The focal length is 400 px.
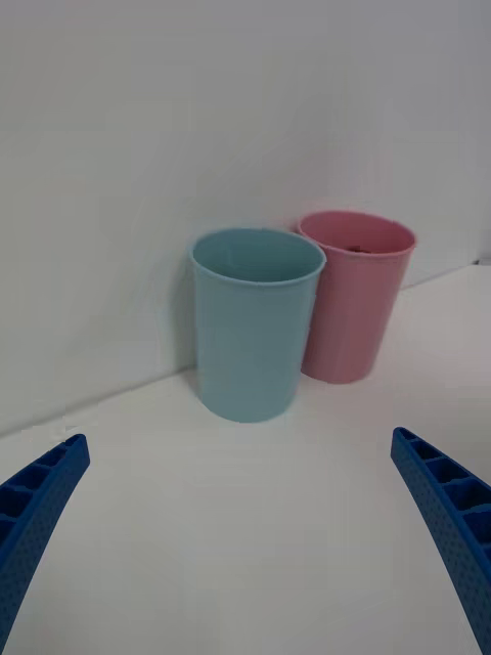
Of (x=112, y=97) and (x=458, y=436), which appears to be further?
(x=458, y=436)

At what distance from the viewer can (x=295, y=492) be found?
465 mm

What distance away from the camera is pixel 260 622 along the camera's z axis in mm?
356

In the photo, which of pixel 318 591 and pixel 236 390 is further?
pixel 236 390

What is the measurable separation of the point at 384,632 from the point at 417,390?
34.5 cm

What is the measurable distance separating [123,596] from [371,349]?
1.444ft

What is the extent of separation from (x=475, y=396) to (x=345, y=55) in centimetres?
51.7

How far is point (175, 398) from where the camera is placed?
0.587 metres

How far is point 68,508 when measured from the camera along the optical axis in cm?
43.8

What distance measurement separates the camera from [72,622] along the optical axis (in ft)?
1.157

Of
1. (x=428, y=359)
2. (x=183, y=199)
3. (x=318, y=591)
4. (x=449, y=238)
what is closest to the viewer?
(x=318, y=591)

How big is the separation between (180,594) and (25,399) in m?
0.300

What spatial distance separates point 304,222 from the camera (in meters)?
0.592

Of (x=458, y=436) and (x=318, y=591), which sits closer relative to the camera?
(x=318, y=591)

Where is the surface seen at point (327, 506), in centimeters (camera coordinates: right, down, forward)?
(9.4, 19.9, 45.1)

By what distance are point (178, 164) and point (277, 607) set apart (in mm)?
474

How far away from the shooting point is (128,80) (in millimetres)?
404

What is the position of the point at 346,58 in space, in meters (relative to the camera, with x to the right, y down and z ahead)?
(0.135, -0.358, 0.527)

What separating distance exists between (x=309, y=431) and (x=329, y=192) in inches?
14.12

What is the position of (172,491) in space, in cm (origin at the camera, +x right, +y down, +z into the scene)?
(-8.3, 18.7, 46.3)

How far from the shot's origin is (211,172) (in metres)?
0.498

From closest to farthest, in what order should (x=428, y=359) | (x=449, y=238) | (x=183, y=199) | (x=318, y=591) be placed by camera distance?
(x=318, y=591)
(x=183, y=199)
(x=428, y=359)
(x=449, y=238)

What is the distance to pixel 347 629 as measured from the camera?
0.353 m
